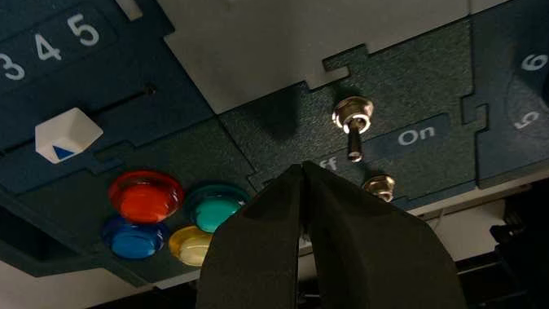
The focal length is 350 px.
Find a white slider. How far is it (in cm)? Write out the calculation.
Position in the image: (68, 134)
Edge pixels: (57, 115), (75, 155)
Span in pixels = √((75 - 57)² + (155 - 115)²) = 44 px
Actual span ≈ 1.6 cm
Depth = focal length × actual span / span in pixels = 350 × 1.6 / 44 = 12.7 cm
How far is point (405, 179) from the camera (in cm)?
17.7
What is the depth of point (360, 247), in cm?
7.5
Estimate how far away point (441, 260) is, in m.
0.071
